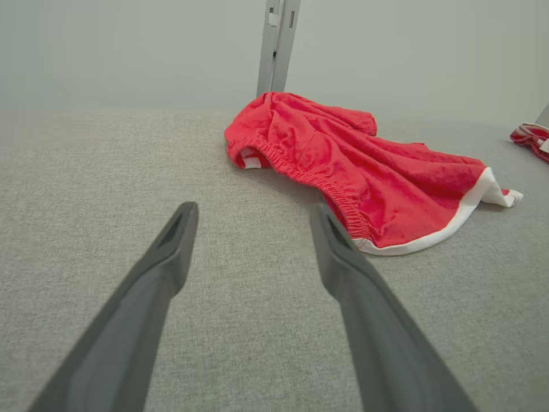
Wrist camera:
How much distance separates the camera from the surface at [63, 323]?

That's 15.6 centimetres.

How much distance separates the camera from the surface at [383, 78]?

That's 80.6 centimetres.

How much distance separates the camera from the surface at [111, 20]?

That's 56.2 centimetres.

